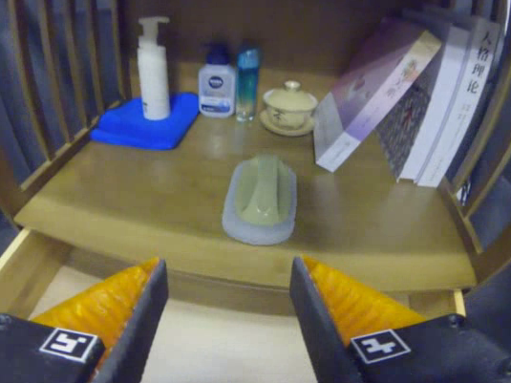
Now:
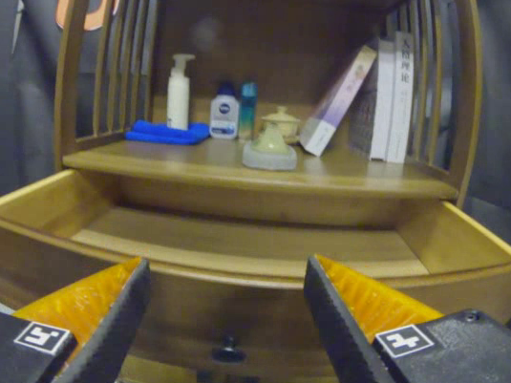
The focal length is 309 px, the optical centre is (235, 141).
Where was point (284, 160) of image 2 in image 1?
[276, 234]
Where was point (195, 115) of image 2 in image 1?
[179, 84]
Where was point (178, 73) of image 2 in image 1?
[148, 42]
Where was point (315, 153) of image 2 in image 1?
[329, 169]
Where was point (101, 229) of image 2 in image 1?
[81, 269]
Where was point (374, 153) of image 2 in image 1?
[406, 172]
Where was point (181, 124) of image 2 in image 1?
[161, 111]
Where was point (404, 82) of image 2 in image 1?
[470, 93]
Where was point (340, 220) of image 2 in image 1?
hidden
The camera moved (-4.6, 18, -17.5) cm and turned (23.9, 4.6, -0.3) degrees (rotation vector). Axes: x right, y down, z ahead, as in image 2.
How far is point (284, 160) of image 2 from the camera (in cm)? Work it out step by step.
In image 1: (276, 234)
Lens distortion: too large to triangulate
Depth by eye ≈ 39.6 cm
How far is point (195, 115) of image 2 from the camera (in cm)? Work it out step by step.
In image 1: (179, 84)
Lens distortion: too large to triangulate
Depth by eye ≈ 71.0 cm
